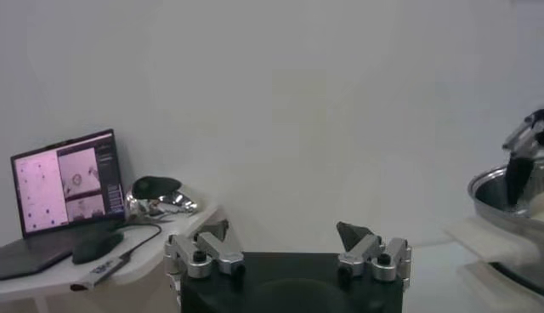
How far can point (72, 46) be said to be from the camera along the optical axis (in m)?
0.756

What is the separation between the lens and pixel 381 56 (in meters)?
0.626

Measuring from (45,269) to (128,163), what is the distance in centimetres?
31.7

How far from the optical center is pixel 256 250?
0.728m

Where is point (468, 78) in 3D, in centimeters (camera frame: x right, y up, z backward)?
(42.5, 17.8, -60.0)

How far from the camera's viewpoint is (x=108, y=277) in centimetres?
39.9

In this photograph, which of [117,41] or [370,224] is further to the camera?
[117,41]

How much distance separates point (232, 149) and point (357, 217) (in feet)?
1.143

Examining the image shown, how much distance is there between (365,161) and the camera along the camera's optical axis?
2.154 feet

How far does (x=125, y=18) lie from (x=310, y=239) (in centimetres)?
74.0

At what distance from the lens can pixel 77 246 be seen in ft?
1.674

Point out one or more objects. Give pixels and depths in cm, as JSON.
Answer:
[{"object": "laptop", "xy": [65, 179], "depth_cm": 77.0}]

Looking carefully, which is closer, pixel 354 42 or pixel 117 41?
pixel 354 42

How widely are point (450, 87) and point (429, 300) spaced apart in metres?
0.439

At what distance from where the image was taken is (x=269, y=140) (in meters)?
0.690

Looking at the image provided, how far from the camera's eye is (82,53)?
2.468ft

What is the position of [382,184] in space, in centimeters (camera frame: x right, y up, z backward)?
(25.8, -5.6, -65.6)

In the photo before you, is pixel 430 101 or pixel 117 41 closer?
pixel 430 101
